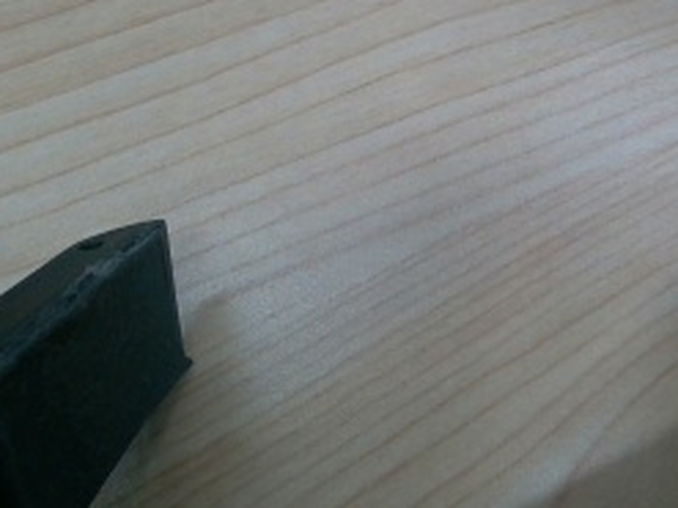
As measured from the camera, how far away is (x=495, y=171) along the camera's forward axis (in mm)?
109

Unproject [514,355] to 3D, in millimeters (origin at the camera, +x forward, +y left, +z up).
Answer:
(96, -29, -17)

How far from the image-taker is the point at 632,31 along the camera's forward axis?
0.117 metres

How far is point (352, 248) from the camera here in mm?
106

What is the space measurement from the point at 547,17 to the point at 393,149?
0.046 meters

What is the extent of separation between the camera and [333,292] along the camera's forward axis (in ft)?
0.340

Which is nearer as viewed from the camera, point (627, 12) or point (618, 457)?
point (618, 457)

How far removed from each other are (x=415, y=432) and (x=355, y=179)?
46 millimetres

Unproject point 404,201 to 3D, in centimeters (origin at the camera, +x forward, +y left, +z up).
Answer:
(10.8, -1.2, 1.0)

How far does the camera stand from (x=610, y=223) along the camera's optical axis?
0.336 ft

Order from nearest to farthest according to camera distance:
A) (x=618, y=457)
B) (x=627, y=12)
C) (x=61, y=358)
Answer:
(x=61, y=358) < (x=618, y=457) < (x=627, y=12)

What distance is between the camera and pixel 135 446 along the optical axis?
0.098 metres

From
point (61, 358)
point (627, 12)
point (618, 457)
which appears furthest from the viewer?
point (627, 12)

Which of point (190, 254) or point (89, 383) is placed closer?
point (89, 383)

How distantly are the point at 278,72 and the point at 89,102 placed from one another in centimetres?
3.7

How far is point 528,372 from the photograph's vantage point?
0.095 m

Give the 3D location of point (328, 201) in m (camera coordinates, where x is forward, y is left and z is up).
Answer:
(0.110, 0.002, 0.010)

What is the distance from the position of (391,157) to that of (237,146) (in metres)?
0.029

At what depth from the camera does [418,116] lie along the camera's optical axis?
11.4 centimetres

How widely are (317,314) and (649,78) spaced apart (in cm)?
8.1

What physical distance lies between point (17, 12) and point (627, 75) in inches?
5.03

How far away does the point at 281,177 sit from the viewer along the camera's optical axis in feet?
0.369
